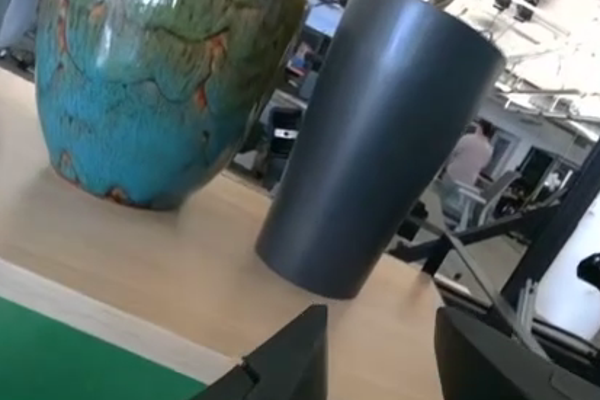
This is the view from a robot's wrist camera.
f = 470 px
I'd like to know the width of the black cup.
~0.066 m
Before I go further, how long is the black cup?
~0.138 m
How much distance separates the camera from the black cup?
~0.205 m
